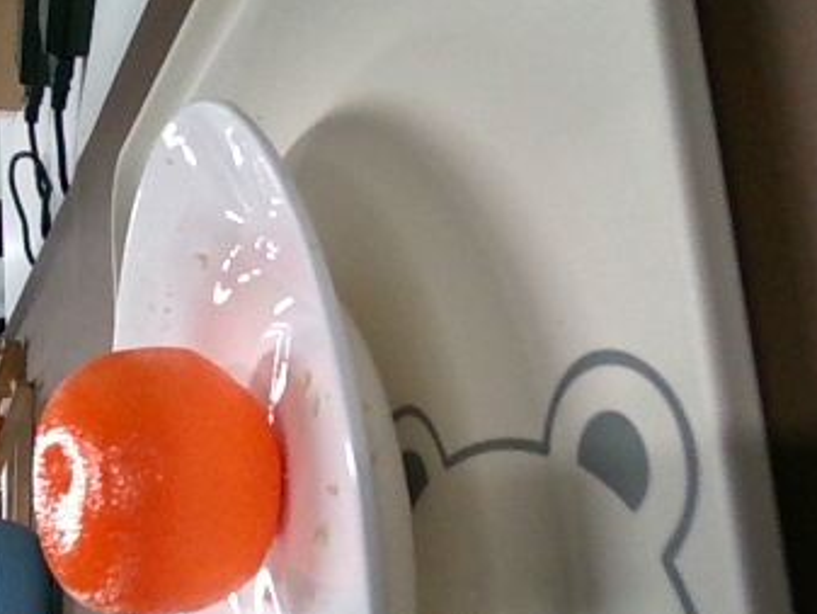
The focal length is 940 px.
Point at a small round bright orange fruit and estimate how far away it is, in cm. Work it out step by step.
Pixel: (156, 450)
Endpoints: (35, 481), (282, 481)
Size in the image = 282 - 35 = 247 px
Physical size ≈ 6.5 cm
Distance = focal length * physical size / size in the image = 940 * 6.5 / 247 = 24.7 cm
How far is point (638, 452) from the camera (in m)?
0.14
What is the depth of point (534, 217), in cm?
16.3
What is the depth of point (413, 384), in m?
0.20
